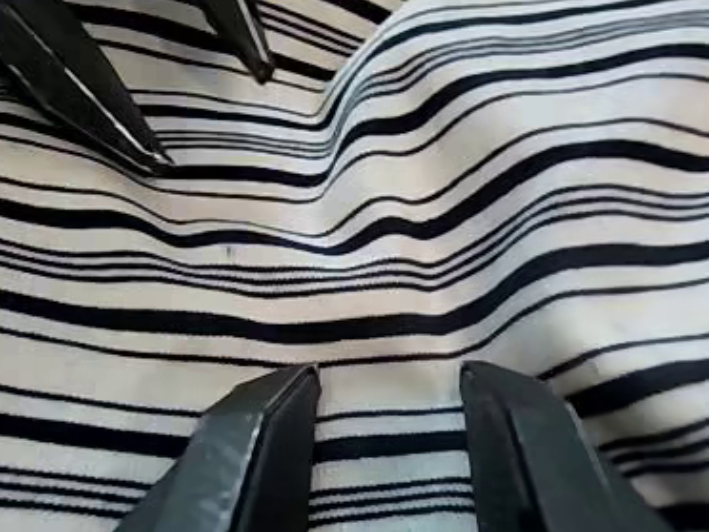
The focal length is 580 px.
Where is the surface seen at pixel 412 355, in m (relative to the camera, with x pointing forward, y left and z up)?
(0.107, -0.011, -0.017)

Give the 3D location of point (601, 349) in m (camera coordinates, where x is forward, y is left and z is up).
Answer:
(0.095, -0.042, -0.014)

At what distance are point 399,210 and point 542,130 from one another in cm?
3.4

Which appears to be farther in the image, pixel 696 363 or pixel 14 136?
pixel 14 136

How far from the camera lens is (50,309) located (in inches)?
4.33

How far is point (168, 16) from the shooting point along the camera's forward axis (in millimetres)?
165

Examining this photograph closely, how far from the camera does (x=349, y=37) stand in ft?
0.563

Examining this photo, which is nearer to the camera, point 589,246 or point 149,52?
point 589,246

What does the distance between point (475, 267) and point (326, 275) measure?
0.030 meters

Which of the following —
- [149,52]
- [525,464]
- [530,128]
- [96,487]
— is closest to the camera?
[525,464]

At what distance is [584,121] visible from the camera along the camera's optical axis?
124 mm

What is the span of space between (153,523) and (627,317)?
0.268 ft

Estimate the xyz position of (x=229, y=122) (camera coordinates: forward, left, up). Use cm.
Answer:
(15.0, 3.0, 3.4)

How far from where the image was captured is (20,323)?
107 millimetres

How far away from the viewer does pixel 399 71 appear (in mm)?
147

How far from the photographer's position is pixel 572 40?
14.0 centimetres

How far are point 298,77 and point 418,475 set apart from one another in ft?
0.371

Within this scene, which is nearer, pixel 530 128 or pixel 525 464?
pixel 525 464

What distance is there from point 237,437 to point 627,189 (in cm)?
9.3

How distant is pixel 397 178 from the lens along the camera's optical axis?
0.132m

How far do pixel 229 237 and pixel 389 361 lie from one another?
0.151ft

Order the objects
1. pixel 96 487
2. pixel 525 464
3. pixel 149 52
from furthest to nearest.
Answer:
pixel 149 52, pixel 96 487, pixel 525 464

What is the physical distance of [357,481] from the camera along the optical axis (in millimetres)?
92
